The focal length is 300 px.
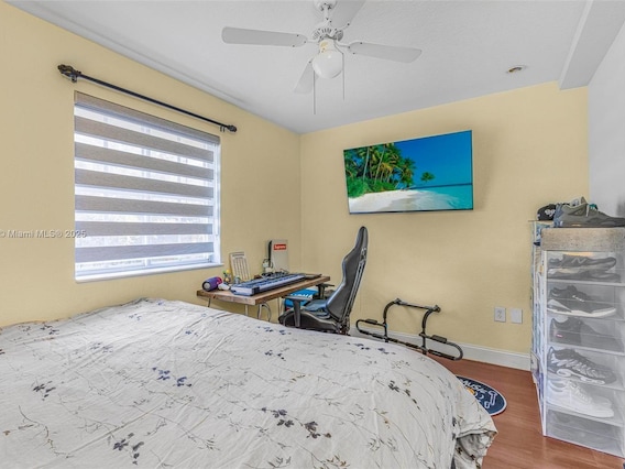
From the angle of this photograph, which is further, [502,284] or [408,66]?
[502,284]

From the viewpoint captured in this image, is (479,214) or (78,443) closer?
(78,443)

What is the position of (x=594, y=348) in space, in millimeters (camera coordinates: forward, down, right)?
(1791, 639, 1577)

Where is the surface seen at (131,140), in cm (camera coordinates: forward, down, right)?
(210, -67, -129)

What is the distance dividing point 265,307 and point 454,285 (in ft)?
6.28

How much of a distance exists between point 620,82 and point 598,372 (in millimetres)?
1657

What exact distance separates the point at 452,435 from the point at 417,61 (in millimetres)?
2297

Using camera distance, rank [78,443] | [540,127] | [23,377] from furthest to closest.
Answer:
1. [540,127]
2. [23,377]
3. [78,443]

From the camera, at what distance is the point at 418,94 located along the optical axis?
2.80m

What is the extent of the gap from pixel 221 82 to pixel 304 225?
75.5 inches

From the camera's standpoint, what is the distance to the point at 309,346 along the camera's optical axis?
1.39m

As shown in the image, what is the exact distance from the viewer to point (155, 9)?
64.9 inches

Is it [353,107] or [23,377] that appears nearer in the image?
[23,377]

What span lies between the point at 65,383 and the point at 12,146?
1.35 m

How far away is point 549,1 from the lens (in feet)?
5.58

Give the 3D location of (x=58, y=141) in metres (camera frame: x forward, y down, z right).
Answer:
(1.73, -0.55, -1.51)

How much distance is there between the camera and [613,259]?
1.74 meters

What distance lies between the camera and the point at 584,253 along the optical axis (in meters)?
1.81

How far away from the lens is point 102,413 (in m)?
0.85

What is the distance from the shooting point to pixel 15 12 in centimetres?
157

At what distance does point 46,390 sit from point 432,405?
4.28 feet

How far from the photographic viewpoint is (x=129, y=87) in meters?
2.08

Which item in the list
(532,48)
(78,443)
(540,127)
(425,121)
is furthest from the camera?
(425,121)
